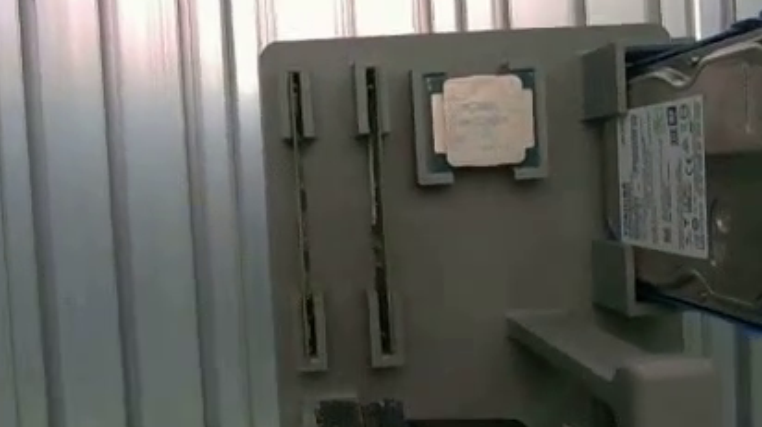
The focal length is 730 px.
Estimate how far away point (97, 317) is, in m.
0.368
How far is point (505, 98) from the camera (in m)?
0.351
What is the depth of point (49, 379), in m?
0.369
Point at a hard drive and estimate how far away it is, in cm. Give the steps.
Location: (738, 200)
Edge pixels: (734, 36), (744, 322)
Size in pixels = √((744 - 734)² + (322 - 36)²) = 286 px
Actual size ≈ 10.1 cm
Distance = focal length · actual size / size in pixels = 730 · 10.1 / 286 = 25.8 cm
